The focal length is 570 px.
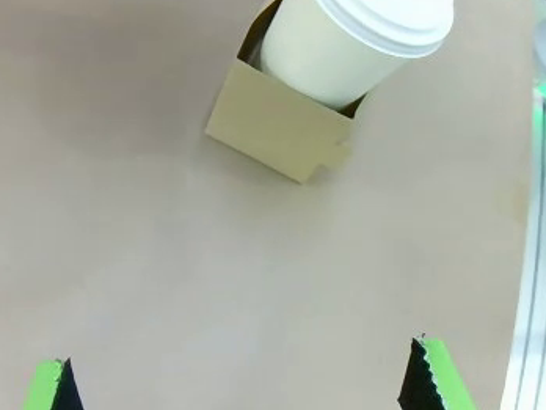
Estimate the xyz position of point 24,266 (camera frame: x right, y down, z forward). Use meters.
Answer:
(-0.157, 0.038, 0.335)

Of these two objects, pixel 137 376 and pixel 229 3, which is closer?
pixel 137 376

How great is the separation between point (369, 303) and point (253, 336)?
9.1 cm

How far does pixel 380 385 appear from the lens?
379mm

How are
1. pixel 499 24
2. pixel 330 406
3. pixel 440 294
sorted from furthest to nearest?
pixel 499 24 → pixel 440 294 → pixel 330 406

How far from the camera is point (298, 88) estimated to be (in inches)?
13.27

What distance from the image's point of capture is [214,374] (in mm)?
347

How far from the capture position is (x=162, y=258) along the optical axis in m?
0.366

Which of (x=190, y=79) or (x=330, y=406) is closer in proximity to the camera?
(x=330, y=406)

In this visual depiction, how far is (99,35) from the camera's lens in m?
0.418

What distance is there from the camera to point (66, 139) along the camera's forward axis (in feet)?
1.235

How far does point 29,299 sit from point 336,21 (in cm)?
24.3

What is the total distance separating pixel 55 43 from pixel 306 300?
0.269 meters

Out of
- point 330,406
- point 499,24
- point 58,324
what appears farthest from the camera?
point 499,24

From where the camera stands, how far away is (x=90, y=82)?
1.311 ft

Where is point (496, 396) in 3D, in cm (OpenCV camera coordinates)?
(17.8, 14.7, 40.7)

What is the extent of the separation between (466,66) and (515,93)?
62 millimetres

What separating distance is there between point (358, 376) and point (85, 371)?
0.182 m

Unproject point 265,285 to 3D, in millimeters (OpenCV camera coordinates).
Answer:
(-4, 54, 381)

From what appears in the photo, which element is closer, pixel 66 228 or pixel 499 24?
pixel 66 228

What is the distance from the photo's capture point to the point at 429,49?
28.3 cm

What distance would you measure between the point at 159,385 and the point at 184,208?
121 millimetres

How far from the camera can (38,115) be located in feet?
1.236
